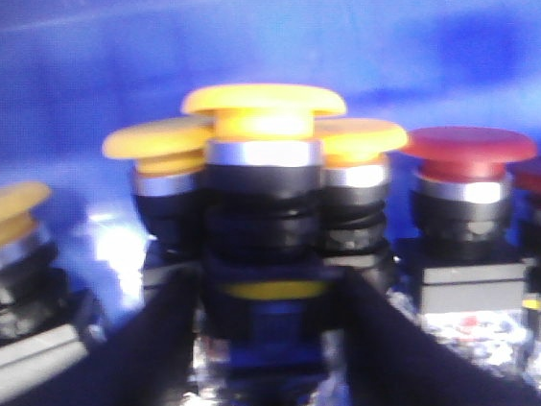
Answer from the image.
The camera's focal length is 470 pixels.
* **depth separation the spot at 141,376 to the spot at 425,275 (millimeters):** 71
* **depth separation the spot at 405,399 to the spot at 6,298 (millimeters):** 57
* **camera range to the spot at 321,198 (millimeters):** 136
* **the spot at 87,246 camera distance (millimeters):** 154
